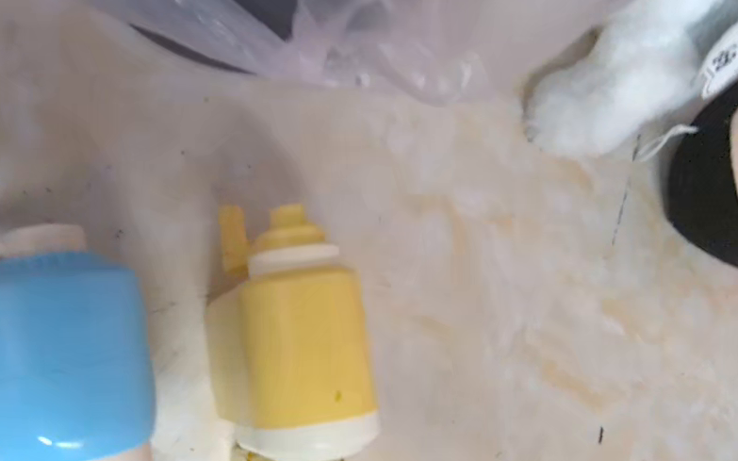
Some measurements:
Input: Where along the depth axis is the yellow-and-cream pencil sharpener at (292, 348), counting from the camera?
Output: That's 0.216 metres.
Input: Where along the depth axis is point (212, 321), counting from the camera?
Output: That's 0.265 metres.
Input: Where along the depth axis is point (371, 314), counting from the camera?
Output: That's 0.321 metres.
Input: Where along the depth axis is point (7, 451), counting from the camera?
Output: That's 0.175 metres.
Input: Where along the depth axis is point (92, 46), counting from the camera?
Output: That's 0.283 metres.
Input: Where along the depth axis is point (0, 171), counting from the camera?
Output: That's 0.256 metres.
